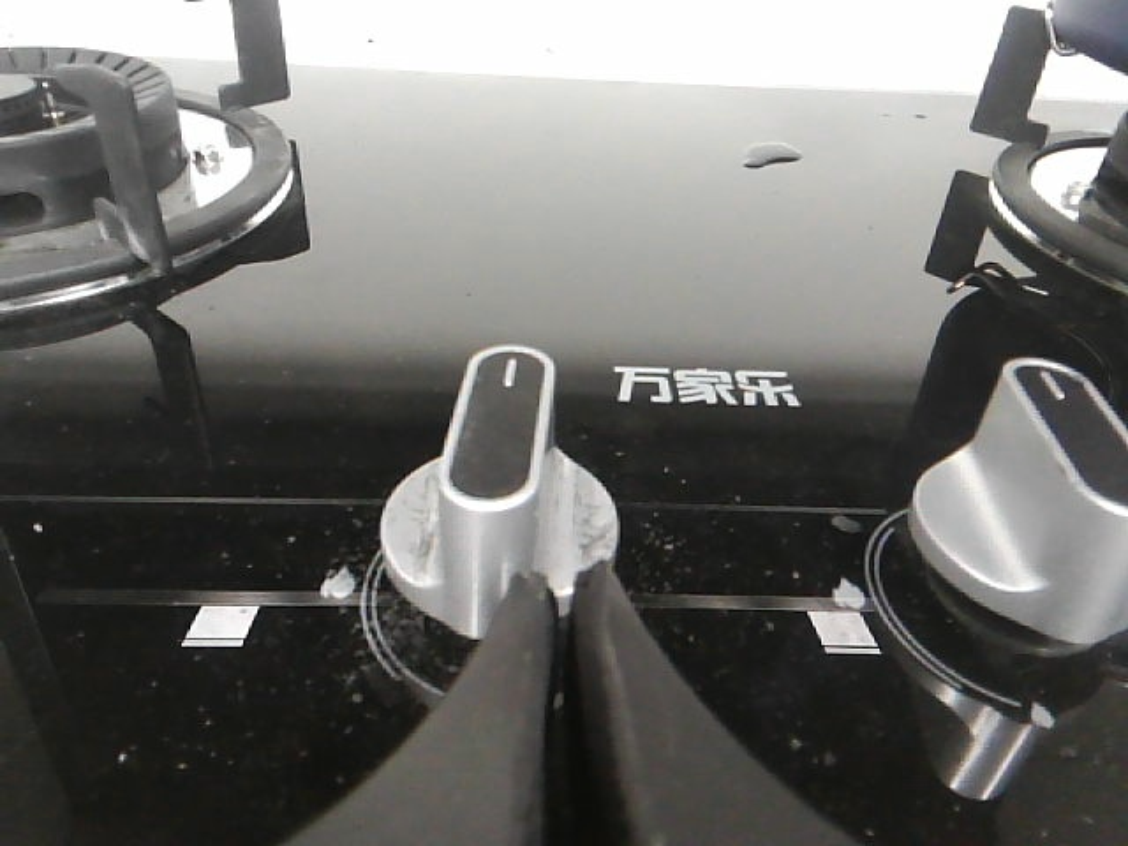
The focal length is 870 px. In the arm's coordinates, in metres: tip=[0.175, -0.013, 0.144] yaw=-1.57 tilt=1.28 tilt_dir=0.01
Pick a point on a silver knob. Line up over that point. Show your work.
Silver knob: pixel (497, 478)
Where the gripper would land: (554, 771)
Offset right in the image ≈ -0.010 m
Offset up in the image ≈ 0.025 m
Image right, in the arm's axes = (cos(yaw), sin(yaw)) = (cos(-1.57), sin(-1.57)) = (0.001, -1.000)
Image up, in the arm's axes = (-sin(yaw), cos(yaw)) = (1.000, 0.001)
Move = offset right × image right + offset up × image up = -0.010 × (0.001, -1.000) + 0.025 × (1.000, 0.001) = (0.025, 0.010) m
Target = tip + move = (0.175, -0.013) + (0.025, 0.010) = (0.200, -0.003) m
Length of the move = √(0.025² + 0.010²) = 0.027 m
Already lined up (within 0.02 m)? 0.027 ≥ 0.02, so no
